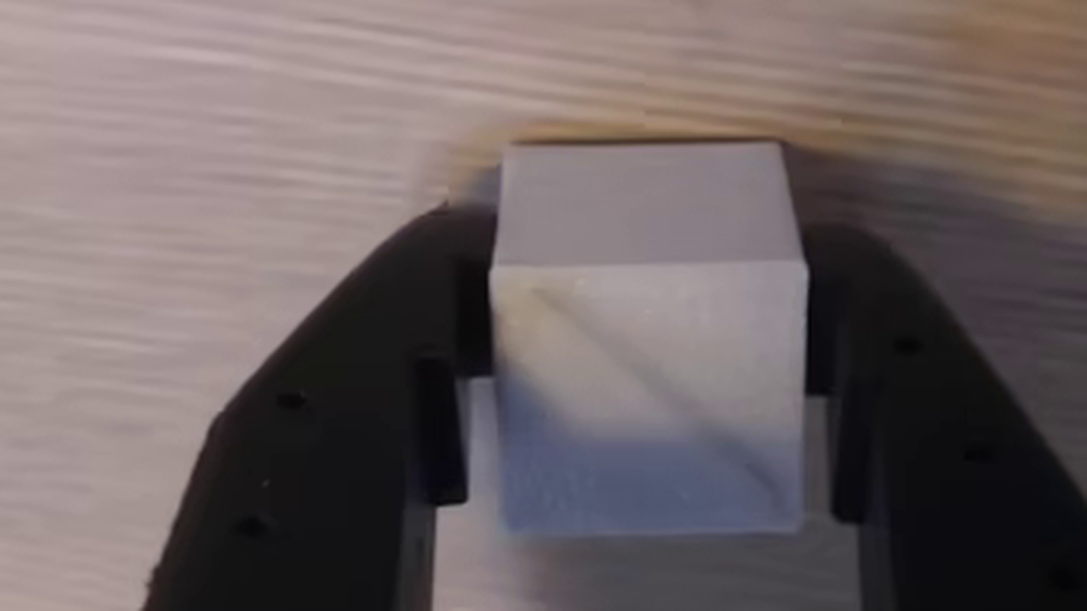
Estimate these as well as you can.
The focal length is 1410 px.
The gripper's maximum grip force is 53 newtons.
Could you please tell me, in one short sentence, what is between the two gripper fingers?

A pale grey block is between the two gripper fingers.

For my lab report, what is the width of the block at pixel 646,320, in m? Leave out the unit.

0.026

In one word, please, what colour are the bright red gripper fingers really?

Black

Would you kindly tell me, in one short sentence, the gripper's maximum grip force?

The gripper's maximum grip force is 53 newtons.

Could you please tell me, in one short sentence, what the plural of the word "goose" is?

The plural of "goose" is "geese".

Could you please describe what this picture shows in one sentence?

A gripper with two black fingers holds a pale grey cube-shaped block above a light surface with a streaky, wood-like grain.

